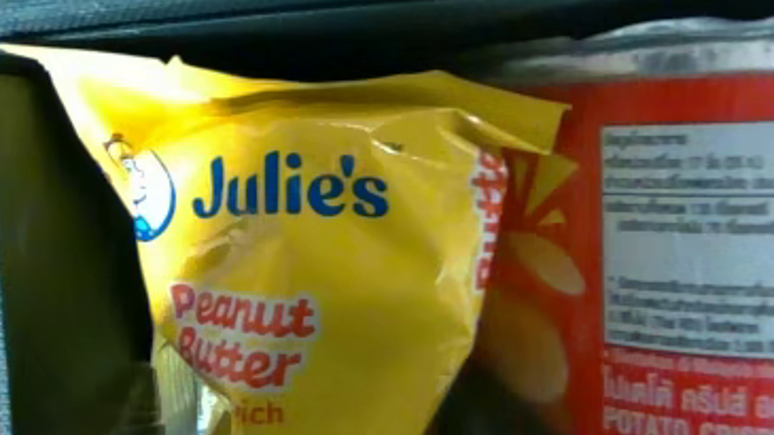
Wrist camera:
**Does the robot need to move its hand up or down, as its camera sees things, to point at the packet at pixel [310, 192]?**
Up

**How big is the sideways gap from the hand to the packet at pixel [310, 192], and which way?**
Right 0.2 centimetres

